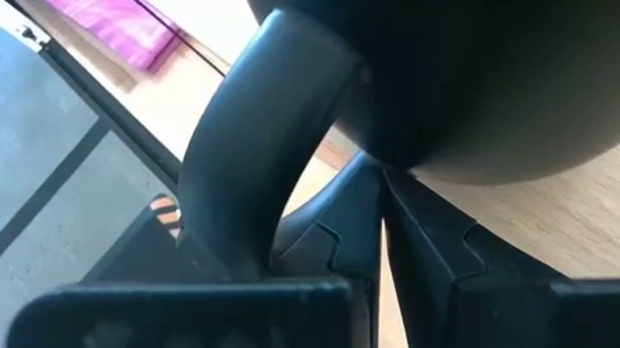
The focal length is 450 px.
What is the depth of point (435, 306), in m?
0.07
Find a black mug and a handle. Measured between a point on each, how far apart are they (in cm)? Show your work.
Black mug: at (491, 41), depth ≈ 6.5 cm
Handle: at (267, 118), depth ≈ 6.7 cm
Offset across the image ≈ 3.5 cm
Depth offset = 6.7 - 6.5 = 0.2 cm
Straight-line distance = √(offset across the image² + depth offset²) = √(3.5² + 0.2²) = 3.5 cm
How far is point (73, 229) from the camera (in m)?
1.31
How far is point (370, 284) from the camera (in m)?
0.06
